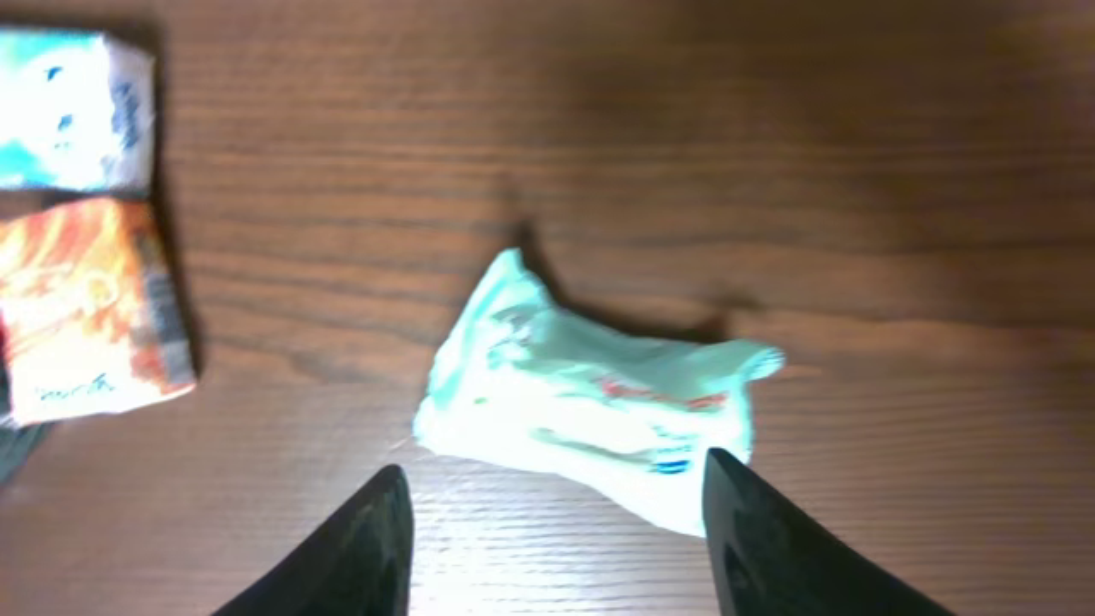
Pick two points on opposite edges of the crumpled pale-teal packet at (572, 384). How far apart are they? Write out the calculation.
Physical size ≈ 11.0 cm
Edge pixels: (446, 341), (751, 447)
Size in pixels = sqrt((751 - 446)^2 + (447 - 341)^2) = 323 px
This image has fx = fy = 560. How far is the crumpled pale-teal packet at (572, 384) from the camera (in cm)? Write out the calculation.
Distance from the camera = focal length * physical size / size in pixels = 560 * 11.0 / 323 = 19.1 cm
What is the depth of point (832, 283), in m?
0.212
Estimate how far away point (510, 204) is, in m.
0.213
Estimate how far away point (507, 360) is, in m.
0.182
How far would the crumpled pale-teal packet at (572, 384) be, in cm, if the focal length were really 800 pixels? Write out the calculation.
Distance from the camera = focal length * physical size / size in pixels = 800 * 11.0 / 323 = 27.2 cm
